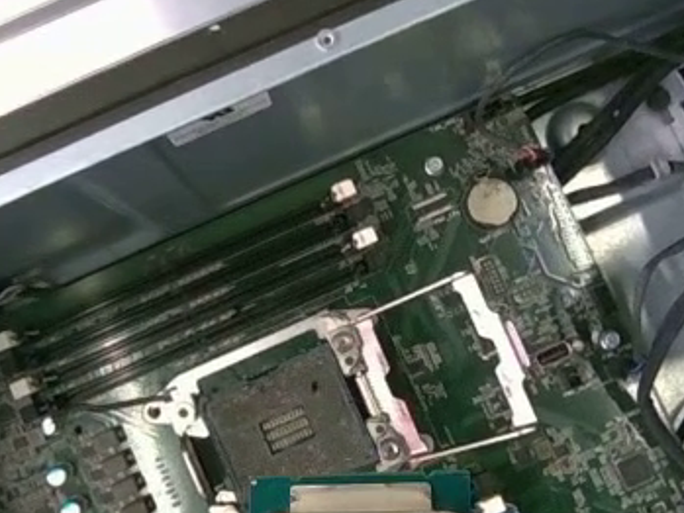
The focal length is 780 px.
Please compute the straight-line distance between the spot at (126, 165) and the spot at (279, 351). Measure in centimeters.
12.2
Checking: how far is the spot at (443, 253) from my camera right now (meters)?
0.322
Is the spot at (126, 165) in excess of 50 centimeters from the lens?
No
